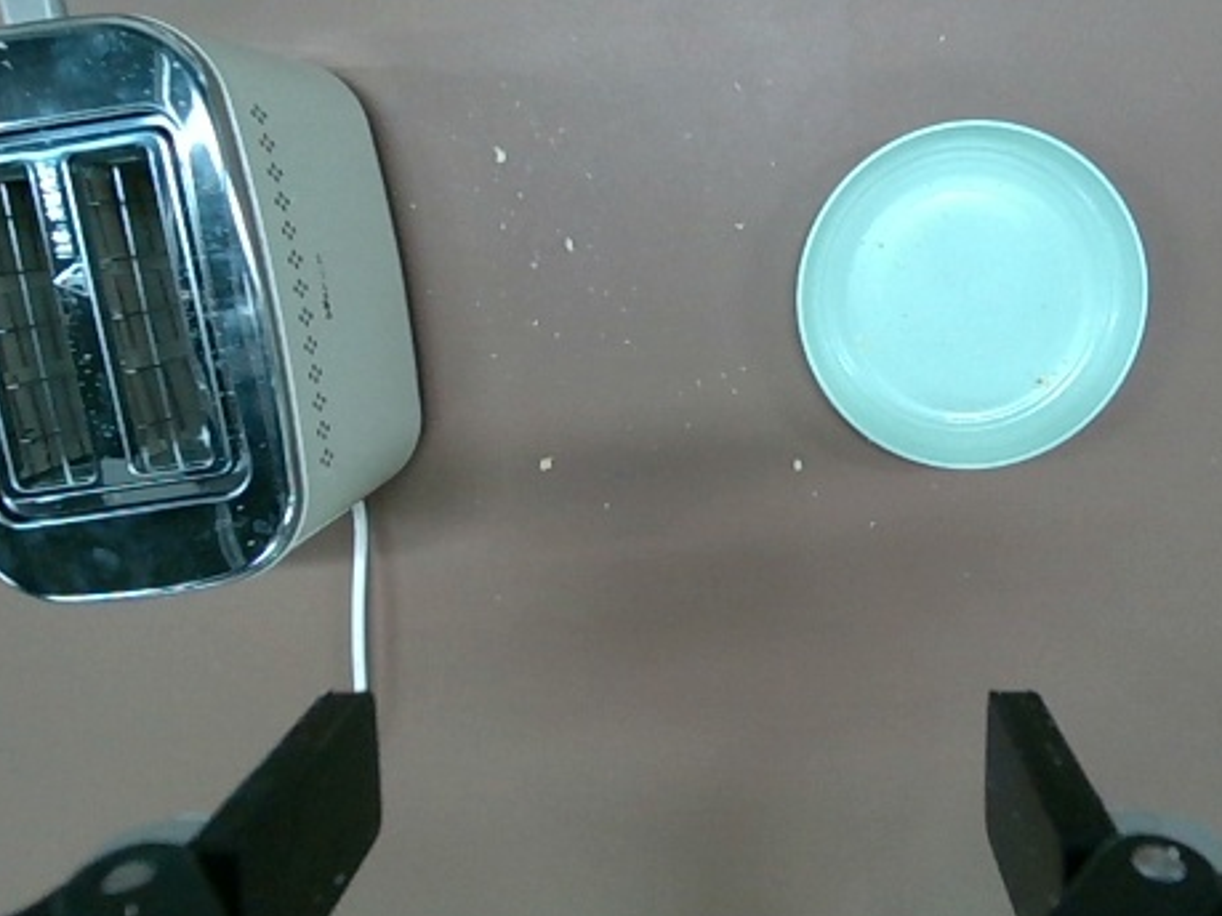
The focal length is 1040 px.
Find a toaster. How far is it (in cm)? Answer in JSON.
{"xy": [147, 259], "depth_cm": 45.5}
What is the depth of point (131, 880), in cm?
10.2
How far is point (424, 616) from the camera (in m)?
0.631
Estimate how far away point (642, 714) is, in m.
0.637
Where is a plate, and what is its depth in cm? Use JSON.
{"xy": [970, 283], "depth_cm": 59.3}
